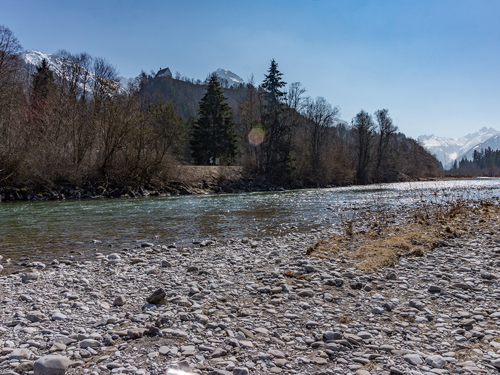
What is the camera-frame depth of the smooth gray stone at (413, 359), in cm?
292.2
